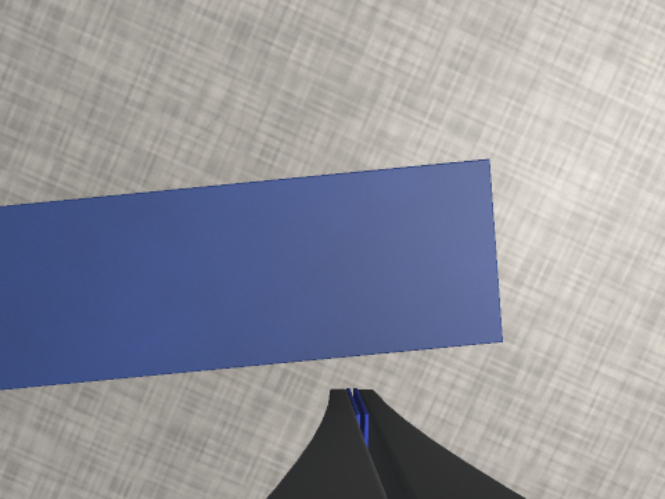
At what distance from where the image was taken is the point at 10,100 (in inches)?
6.43

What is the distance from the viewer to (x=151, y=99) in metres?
0.166

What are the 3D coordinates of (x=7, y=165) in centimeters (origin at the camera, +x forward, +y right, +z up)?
(16.4, -9.4, 2.4)

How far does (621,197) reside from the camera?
178 millimetres

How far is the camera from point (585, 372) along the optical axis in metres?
0.181

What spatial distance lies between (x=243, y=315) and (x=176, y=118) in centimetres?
6.4

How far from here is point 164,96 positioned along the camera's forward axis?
0.546ft

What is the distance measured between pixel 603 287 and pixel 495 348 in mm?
36

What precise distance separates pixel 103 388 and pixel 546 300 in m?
0.133

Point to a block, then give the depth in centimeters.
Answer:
[232,275], 14.0 centimeters

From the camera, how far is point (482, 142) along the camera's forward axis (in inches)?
6.86

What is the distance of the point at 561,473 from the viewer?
183mm

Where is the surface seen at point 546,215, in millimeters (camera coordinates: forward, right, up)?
(177, 62, 10)

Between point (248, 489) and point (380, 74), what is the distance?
128 mm

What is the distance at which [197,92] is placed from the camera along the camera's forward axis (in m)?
0.167
